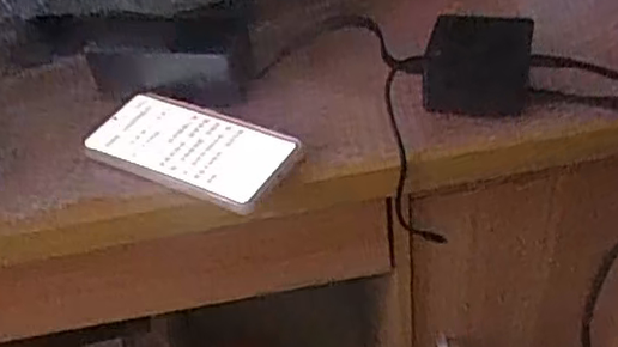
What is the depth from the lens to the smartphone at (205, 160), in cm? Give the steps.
Edge pixels: (105, 120), (278, 179)
Physical size parallel to the image plane ≈ 14.7 cm
Size in the image = √((278 - 105)² + (179 - 120)²) = 183 px
Focal length ≈ 760 px
Depth = focal length × physical size / size in the image = 760 × 14.7 / 183 = 61.0 cm
